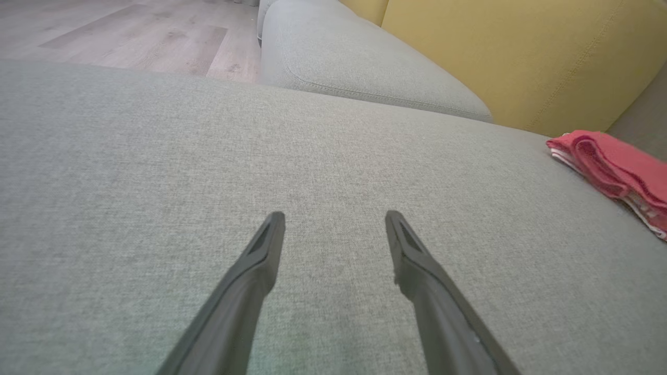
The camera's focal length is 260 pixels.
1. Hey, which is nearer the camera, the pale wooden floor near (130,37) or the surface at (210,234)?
surface at (210,234)
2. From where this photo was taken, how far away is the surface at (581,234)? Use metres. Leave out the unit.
0.213
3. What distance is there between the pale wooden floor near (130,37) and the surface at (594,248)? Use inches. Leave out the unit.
76.9
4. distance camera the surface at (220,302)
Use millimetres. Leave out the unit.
64
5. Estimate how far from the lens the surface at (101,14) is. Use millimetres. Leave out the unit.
1516
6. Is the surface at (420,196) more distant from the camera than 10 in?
no
